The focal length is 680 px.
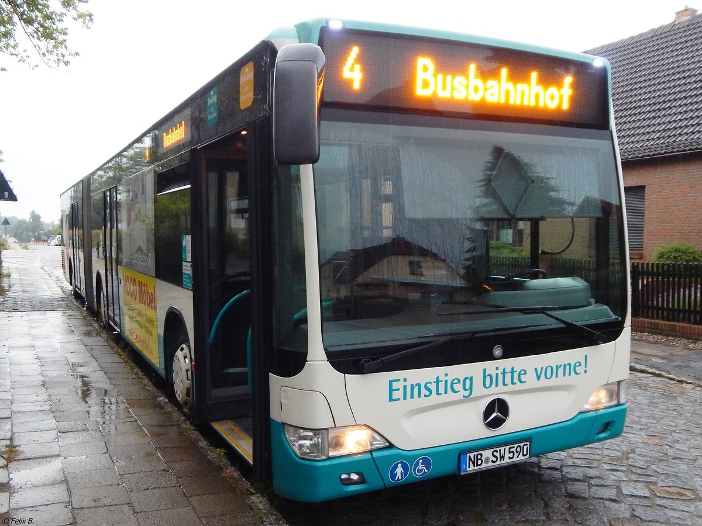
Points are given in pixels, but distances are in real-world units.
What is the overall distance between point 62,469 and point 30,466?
0.24 metres

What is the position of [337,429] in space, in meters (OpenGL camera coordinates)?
(-0.07, -0.84, -3.43)

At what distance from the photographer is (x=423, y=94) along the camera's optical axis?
367cm

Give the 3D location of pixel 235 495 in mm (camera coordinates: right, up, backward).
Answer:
(-711, -1434, -4168)

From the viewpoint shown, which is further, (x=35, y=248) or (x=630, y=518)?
(x=35, y=248)

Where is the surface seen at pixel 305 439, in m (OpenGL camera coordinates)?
(-0.23, -0.90, -3.46)

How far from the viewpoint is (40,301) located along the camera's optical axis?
1627 cm

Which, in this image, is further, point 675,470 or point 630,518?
point 675,470

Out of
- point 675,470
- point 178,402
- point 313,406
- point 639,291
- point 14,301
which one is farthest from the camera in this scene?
point 14,301

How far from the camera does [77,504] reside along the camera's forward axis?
3992 millimetres

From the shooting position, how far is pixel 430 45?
3.69m

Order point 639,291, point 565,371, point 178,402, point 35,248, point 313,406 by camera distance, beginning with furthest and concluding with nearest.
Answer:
point 35,248, point 639,291, point 178,402, point 565,371, point 313,406

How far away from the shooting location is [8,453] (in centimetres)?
486

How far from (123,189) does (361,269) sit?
18.4 feet

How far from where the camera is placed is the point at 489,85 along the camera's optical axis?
12.7 feet

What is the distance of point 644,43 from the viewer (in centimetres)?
1980

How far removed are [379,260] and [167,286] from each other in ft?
10.0

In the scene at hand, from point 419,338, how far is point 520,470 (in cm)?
194

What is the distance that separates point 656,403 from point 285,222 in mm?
5275

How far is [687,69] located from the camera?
17391 millimetres

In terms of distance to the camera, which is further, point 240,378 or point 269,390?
point 240,378

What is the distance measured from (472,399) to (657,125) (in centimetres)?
1513

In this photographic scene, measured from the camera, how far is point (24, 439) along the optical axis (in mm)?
5203
